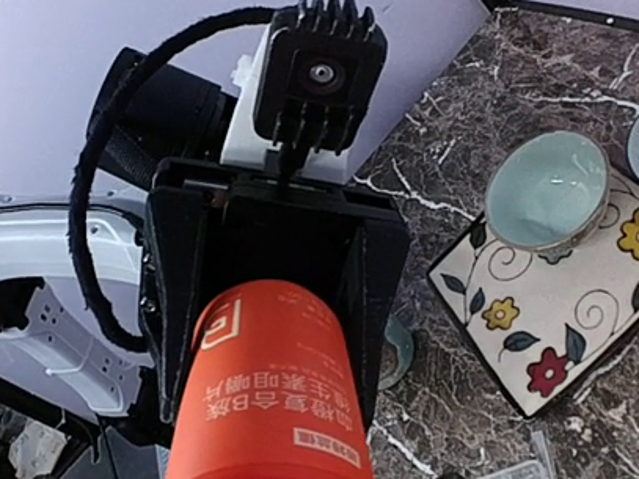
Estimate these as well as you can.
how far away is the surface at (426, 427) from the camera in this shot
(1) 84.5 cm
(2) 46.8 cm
(2)
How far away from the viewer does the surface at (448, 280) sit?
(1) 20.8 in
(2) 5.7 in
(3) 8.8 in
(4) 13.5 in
(1)
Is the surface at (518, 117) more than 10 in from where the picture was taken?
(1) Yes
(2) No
(1)
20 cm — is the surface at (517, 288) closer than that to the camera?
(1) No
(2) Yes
(1)
